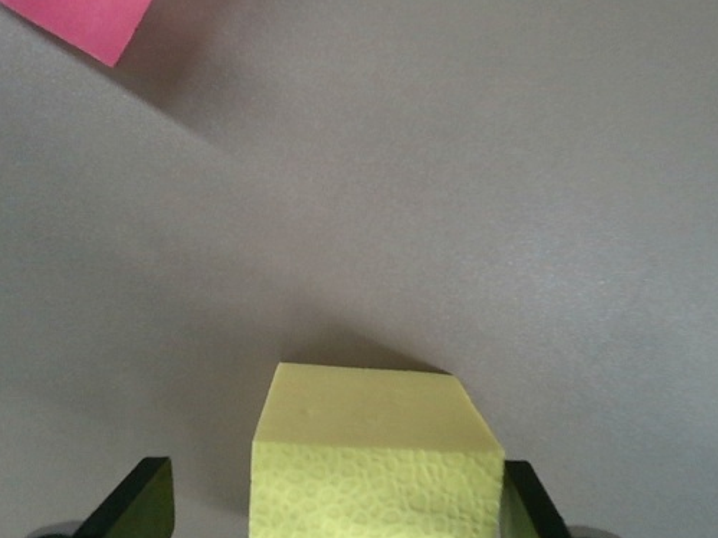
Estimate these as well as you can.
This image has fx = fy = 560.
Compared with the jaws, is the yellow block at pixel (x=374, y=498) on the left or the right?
Right.
